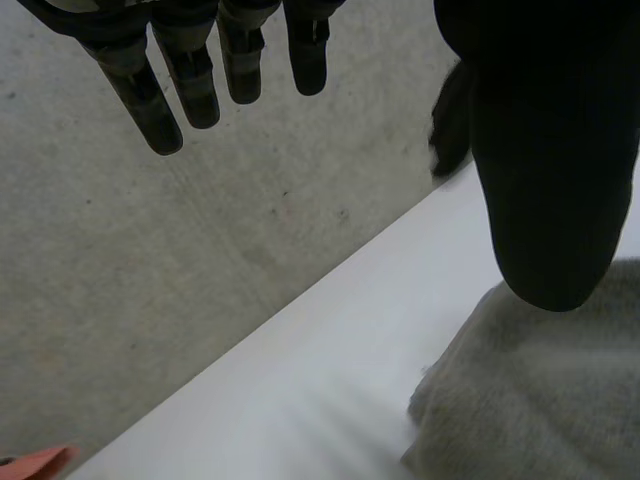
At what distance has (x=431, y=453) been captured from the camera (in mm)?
216

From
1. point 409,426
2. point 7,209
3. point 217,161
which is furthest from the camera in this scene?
point 217,161

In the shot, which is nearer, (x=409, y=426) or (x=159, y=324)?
(x=409, y=426)

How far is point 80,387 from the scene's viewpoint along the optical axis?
22.60 inches

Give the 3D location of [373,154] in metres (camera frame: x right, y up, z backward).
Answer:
(0.105, 0.178, -0.784)

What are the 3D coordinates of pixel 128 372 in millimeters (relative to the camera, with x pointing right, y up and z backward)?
(-297, -199, -601)

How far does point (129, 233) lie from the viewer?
0.602 metres

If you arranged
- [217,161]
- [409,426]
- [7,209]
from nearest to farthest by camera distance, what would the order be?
1. [409,426]
2. [7,209]
3. [217,161]

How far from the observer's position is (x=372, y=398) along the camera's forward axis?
13.43 inches

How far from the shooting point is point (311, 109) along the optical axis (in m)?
0.729

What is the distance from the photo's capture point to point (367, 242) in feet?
2.538

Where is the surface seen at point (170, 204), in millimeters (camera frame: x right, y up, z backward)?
(-241, 62, -627)

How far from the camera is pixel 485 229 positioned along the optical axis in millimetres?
521

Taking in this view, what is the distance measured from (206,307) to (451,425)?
0.504 meters

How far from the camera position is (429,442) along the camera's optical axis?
8.69 inches

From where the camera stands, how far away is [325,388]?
0.395 metres

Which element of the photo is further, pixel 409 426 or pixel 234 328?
pixel 234 328

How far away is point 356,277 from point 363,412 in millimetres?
313

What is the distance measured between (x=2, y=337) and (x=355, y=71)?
727mm

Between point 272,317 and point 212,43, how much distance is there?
0.475m

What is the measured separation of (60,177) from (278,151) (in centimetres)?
33.9

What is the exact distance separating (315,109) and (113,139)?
348mm

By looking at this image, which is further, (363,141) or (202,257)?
(363,141)
